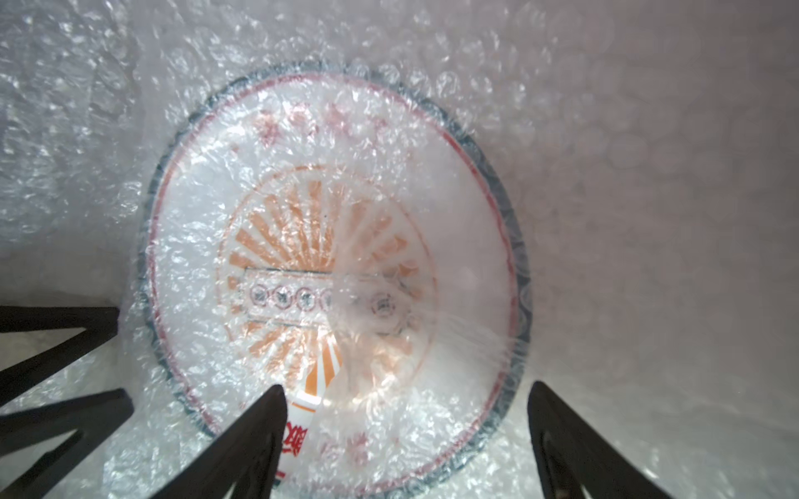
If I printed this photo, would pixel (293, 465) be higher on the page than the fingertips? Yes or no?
No.

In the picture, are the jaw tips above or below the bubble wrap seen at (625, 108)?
Below.

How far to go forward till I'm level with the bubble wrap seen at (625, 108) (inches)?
2.3 inches.

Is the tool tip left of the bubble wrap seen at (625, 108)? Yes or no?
Yes.

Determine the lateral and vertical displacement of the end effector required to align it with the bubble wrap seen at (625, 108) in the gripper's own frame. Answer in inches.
3.4 inches right and 3.3 inches up.

